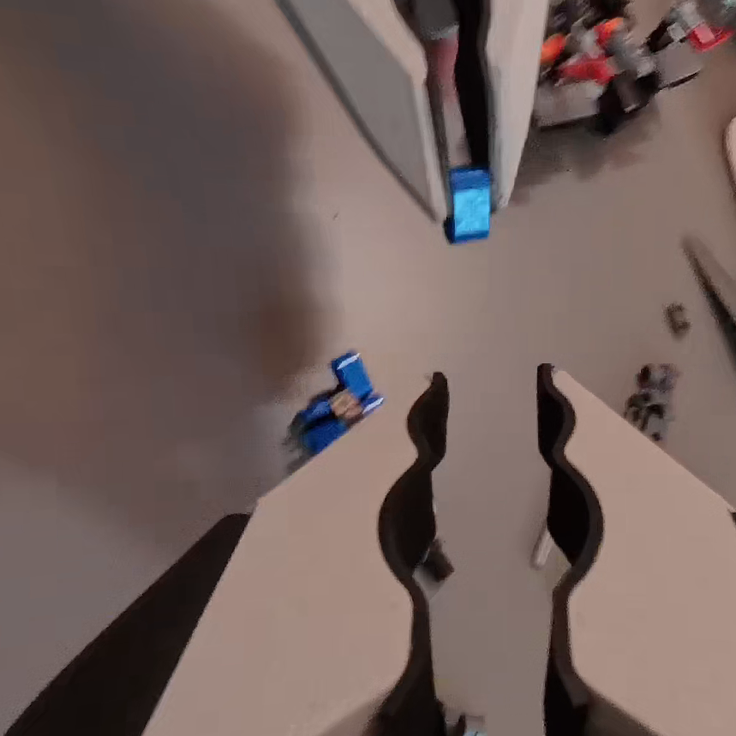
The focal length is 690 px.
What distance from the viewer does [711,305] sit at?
0.301 m

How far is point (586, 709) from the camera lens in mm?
64

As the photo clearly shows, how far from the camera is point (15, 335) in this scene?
219 millimetres

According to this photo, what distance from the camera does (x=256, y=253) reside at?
249 mm

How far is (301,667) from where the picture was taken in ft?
0.235

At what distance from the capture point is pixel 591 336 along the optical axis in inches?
10.85
